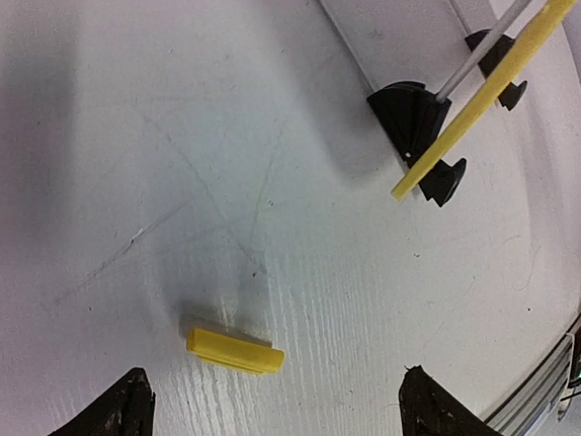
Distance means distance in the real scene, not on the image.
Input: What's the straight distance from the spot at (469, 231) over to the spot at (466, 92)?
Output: 4.3 in
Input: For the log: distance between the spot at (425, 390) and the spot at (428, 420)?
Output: 0.3 in
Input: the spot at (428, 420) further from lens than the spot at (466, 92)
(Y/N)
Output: N
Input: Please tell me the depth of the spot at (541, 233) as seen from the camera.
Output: 12.1 in
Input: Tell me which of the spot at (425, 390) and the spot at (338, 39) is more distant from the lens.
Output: the spot at (338, 39)
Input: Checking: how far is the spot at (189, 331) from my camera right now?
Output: 5.4 in
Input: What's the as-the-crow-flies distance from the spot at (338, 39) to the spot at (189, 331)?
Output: 6.7 in
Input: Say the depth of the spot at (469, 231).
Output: 9.1 in
